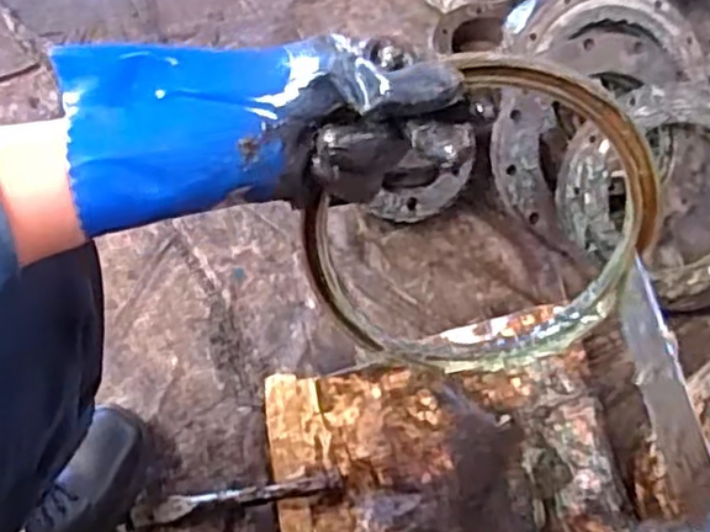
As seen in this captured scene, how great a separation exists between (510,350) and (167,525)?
43.2 cm

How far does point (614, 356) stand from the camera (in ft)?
2.927

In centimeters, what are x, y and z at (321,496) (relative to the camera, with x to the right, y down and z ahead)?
(-3.3, 22.3, 78.1)

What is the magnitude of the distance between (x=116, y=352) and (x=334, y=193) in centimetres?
49.0

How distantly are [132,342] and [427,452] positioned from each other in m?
0.328

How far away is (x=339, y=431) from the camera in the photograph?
0.804m

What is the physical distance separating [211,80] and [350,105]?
0.232ft

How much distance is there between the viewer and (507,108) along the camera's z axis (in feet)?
2.868

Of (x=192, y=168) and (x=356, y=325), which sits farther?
(x=356, y=325)

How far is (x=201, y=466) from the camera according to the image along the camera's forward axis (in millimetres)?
796

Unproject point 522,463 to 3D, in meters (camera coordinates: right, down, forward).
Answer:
(0.161, 0.192, 0.805)

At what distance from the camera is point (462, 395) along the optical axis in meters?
0.816

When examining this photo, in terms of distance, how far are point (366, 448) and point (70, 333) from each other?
414 mm

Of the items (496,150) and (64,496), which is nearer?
(64,496)

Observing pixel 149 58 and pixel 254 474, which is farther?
pixel 254 474

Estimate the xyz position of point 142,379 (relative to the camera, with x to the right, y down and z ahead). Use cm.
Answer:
(-22.4, 12.0, 83.3)

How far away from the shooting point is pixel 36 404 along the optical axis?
449mm

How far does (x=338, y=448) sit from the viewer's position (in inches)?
31.40

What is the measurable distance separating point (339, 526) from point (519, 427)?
0.663ft

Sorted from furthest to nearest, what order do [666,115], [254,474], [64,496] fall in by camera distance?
[666,115]
[254,474]
[64,496]

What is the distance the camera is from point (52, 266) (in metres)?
0.419

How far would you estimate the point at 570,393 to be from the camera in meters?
0.816

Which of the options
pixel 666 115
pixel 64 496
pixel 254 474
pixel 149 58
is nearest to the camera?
pixel 149 58
